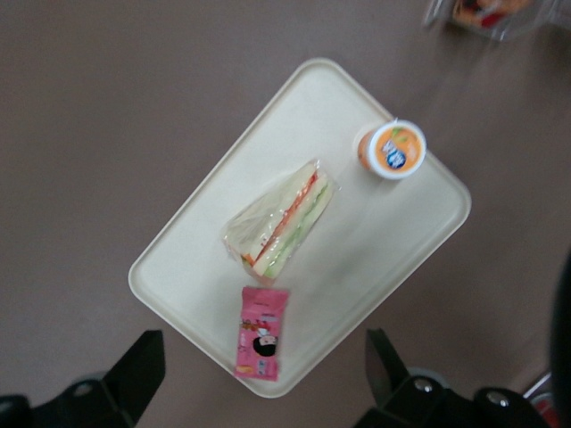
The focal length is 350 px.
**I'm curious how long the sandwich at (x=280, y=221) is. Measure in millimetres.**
151 mm

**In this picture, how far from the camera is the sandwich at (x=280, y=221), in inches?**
16 in

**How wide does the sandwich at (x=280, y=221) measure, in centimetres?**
8 cm

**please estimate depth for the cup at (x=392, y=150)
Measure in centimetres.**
33 cm

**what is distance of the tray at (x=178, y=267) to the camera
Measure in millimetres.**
445 mm

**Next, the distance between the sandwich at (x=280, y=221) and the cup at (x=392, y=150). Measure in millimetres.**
147 mm

